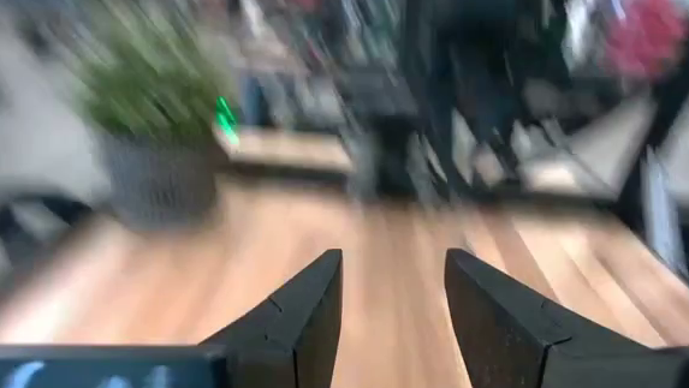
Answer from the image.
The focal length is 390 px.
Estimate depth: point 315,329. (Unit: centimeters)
6.8cm.
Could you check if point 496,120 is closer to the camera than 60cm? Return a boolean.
True
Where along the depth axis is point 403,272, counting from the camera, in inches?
17.4in.
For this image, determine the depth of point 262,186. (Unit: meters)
0.593m.
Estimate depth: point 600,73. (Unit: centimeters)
24.4cm.
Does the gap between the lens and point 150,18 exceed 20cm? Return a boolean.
True
